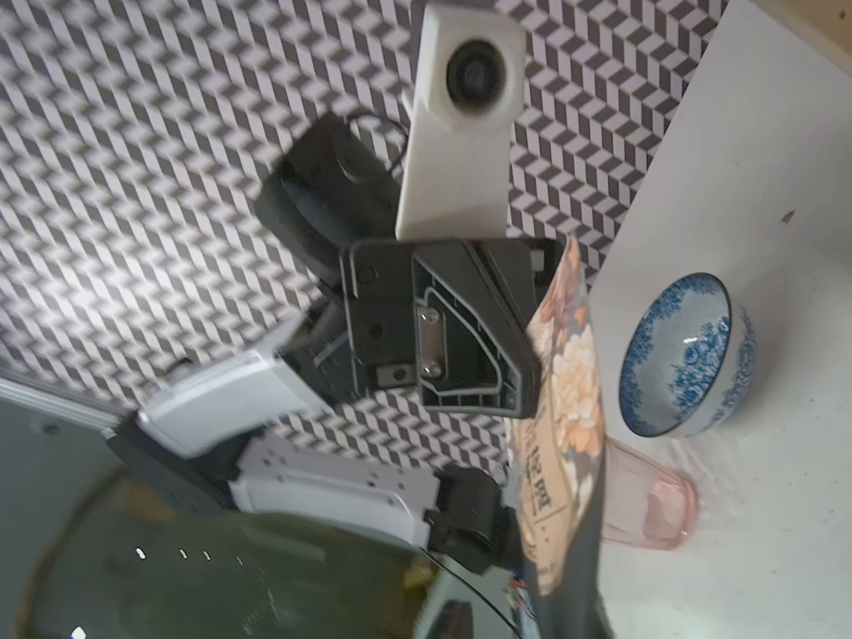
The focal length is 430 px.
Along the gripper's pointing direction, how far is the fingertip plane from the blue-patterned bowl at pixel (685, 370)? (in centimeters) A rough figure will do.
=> approximately 24 cm
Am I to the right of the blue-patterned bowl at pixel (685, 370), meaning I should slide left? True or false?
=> false
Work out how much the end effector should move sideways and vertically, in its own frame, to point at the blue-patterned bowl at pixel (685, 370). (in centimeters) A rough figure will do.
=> right: 16 cm; down: 7 cm
